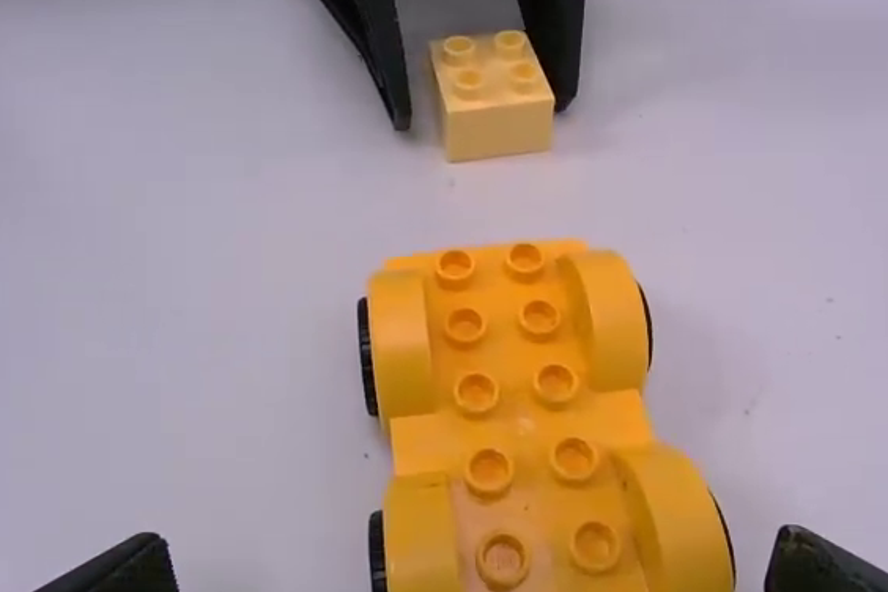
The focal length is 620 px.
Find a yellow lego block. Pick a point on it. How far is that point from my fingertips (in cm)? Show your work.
Where the fingertips would meet: at (469, 566), depth ~ 9.5 cm
Yellow lego block: at (496, 96), depth ~ 17.8 cm
Ahead = object depth - fingertip depth = 17.8 - 9.5 = 8.3 cm
Right of the fingertips ~ 0.9 cm
Down from the fingertips ~ -10.5 cm
Total distance = sqrt(ahead**2 + right**2 + down**2) = sqrt(8.3**2 + 0.9**2 + (-10.5)**2) = 13.4 cm
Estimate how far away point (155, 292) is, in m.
0.165
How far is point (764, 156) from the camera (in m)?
0.196
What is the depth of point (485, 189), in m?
0.187
